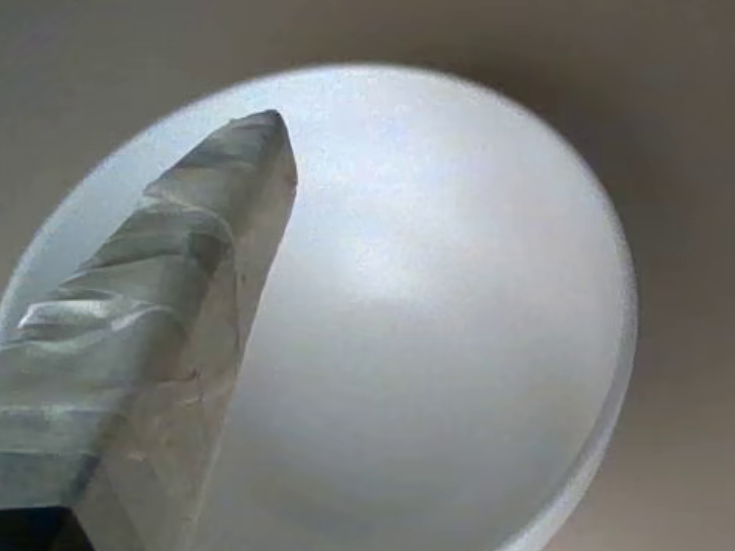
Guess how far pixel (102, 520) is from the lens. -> about 8.1 cm
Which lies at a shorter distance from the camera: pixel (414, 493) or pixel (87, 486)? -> pixel (87, 486)
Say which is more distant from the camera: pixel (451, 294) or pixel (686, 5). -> pixel (686, 5)
